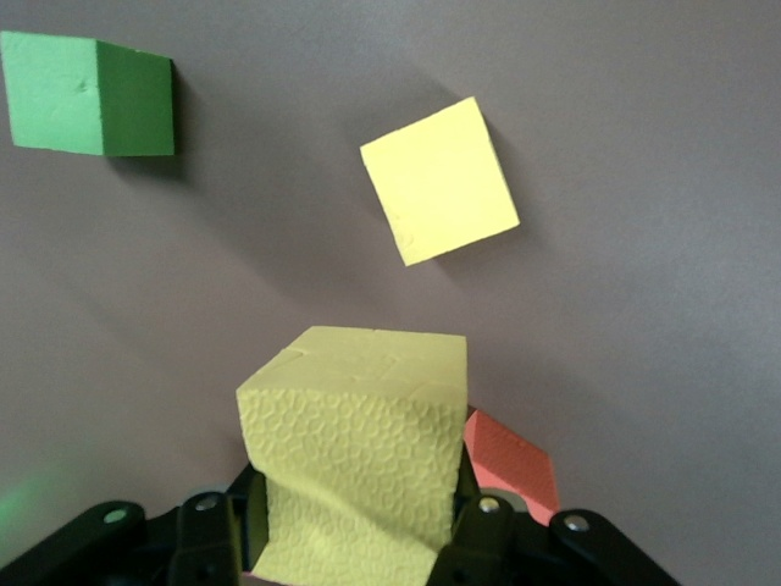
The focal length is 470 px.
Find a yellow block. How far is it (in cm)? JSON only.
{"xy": [435, 171], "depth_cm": 22.3}
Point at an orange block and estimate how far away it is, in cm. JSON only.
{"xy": [508, 463], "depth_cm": 28.2}
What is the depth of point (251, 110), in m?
0.293
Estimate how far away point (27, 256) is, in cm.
36.3
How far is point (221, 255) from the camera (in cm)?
32.7
